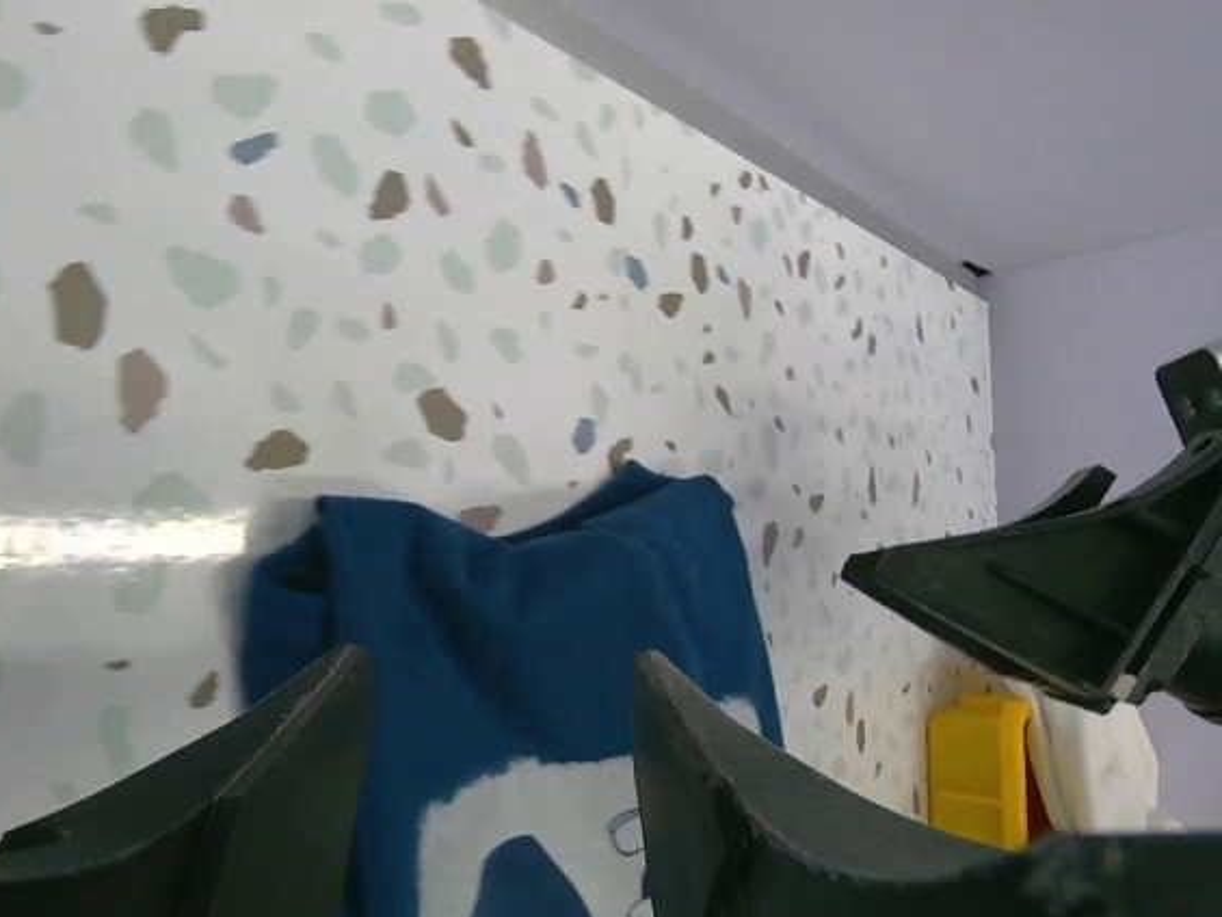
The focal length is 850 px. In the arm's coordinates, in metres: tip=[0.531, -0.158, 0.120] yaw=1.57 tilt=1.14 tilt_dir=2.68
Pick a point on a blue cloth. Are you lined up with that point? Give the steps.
Blue cloth: at (502, 643)
Going straight down, the gripper lands at: (229, 646)
Gap right in the picture ≈ 0.076 m
Gap up in the picture ≈ 0.000 m
Picture right, in the arm's axes = (cos(yaw), sin(yaw)) = (cos(1.57), sin(1.57)) = (0.001, 1.000)
Picture up, in the arm's axes = (-sin(yaw), cos(yaw)) = (-1.000, 0.001)
Move = gap right · picture right + gap up · picture up = 0.076 · (0.001, 1.000) + 0.000 · (-1.000, 0.001) = (0.000, 0.076) m
Goal = tip + move = (0.531, -0.158) + (0.000, 0.076) = (0.531, -0.082) m
Distance to move = √(0.000² + 0.076²) = 0.076 m
Lined up (within 0.02 m)? 0.076 ≥ 0.02, so no
